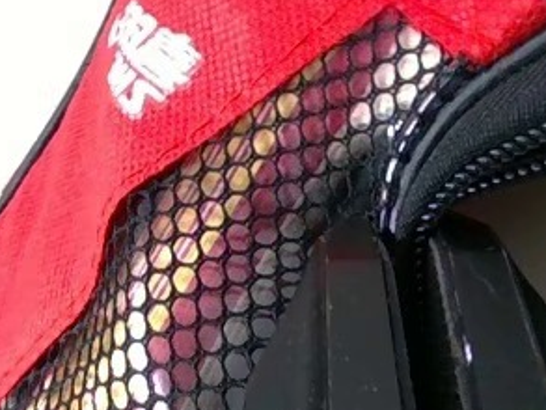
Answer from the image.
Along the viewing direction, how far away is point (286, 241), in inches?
3.8
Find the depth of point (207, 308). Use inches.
4.0
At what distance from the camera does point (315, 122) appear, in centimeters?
9.5
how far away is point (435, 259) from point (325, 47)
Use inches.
1.3
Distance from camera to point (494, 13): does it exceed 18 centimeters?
no
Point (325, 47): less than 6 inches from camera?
yes
